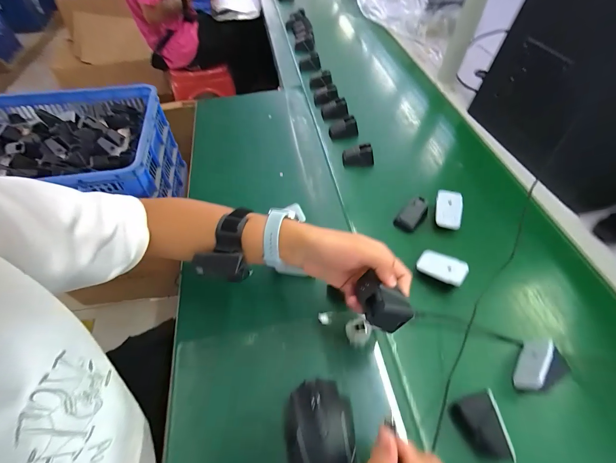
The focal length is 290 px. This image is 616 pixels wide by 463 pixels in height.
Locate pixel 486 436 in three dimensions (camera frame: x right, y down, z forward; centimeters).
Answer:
(20.1, 23.1, 32.3)

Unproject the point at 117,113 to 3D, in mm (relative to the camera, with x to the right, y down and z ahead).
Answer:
(-587, -362, 882)

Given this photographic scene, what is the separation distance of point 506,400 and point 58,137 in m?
1.210

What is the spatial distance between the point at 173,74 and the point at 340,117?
1196 mm

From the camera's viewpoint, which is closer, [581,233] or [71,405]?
[71,405]

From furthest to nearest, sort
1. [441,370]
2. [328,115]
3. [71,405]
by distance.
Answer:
[328,115]
[441,370]
[71,405]

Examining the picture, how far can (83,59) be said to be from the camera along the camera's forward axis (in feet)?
6.275

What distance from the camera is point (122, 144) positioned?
32.02 inches

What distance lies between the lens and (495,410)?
325mm

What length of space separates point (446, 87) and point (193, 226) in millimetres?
818

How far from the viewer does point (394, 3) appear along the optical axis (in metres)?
1.060

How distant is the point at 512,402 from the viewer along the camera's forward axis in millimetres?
407

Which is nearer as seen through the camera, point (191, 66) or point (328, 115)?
point (328, 115)

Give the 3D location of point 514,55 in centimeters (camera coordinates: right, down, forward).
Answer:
(45.4, -38.7, 62.8)

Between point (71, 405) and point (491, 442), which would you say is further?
point (491, 442)

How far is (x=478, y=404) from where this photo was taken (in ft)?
1.102

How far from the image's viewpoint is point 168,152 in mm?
948

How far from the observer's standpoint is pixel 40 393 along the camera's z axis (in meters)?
0.256

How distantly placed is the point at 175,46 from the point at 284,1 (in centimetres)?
55.3

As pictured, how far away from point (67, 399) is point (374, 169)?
1371 millimetres

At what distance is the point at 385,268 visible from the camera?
0.969 ft

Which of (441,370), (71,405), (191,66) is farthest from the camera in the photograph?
(191,66)

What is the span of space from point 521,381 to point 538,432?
98mm
